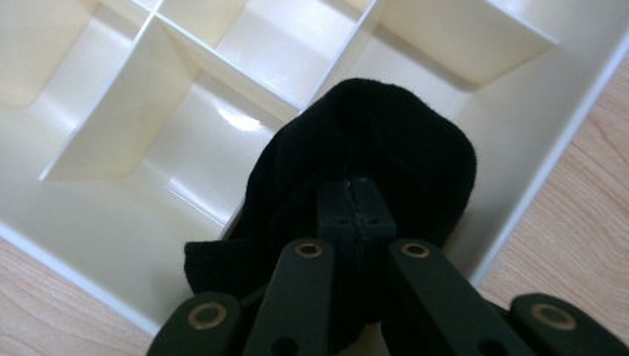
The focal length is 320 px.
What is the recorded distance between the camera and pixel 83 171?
115 millimetres

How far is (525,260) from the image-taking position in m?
0.151

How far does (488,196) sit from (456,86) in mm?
78

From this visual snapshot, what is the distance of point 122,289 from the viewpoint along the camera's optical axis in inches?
2.99

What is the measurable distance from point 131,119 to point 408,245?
0.362 feet

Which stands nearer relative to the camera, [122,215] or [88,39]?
[122,215]

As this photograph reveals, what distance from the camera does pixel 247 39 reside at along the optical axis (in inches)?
5.88

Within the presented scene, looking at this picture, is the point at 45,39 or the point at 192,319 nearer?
the point at 192,319

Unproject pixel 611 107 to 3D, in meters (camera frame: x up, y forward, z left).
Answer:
(0.033, 0.153, -0.142)

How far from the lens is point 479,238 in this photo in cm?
8.1

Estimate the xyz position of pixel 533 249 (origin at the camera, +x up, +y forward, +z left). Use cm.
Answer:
(-3.4, 15.1, -10.4)

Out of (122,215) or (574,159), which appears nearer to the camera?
(122,215)

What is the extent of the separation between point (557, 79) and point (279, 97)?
3.19 inches

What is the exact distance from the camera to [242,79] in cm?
11.3

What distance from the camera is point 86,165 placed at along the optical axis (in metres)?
0.114

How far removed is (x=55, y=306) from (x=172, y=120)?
0.102 meters

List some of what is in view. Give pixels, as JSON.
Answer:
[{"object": "black cloth", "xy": [371, 140]}]

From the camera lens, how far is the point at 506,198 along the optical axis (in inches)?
3.14
